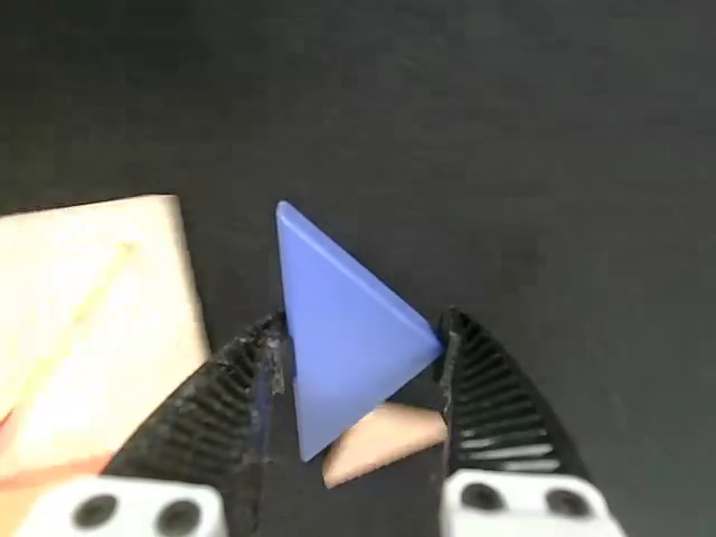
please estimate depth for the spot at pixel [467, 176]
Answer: The spot at pixel [467, 176] appears at a camera distance of 6.3 inches.
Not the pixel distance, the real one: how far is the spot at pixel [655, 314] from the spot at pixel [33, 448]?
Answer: A string stretched from the spot at pixel [655, 314] to the spot at pixel [33, 448] would measure 8.9 inches.
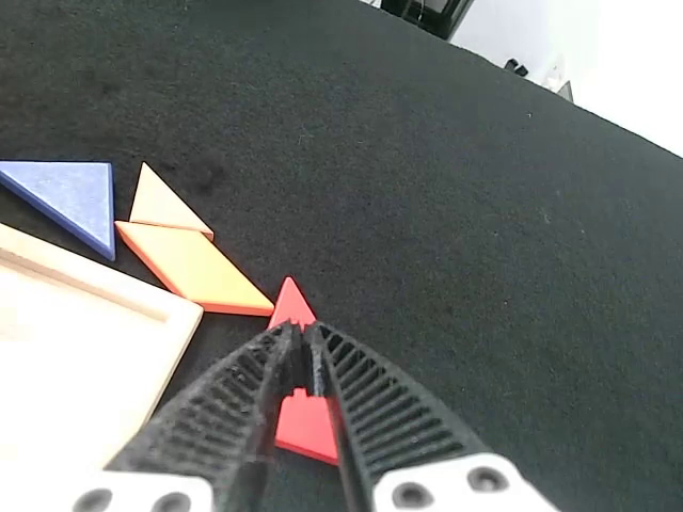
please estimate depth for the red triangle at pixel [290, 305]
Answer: The red triangle at pixel [290, 305] appears at a camera distance of 8.2 inches.
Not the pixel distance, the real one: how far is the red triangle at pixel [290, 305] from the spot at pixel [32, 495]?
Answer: A string stretched from the red triangle at pixel [290, 305] to the spot at pixel [32, 495] would measure 4.3 inches.
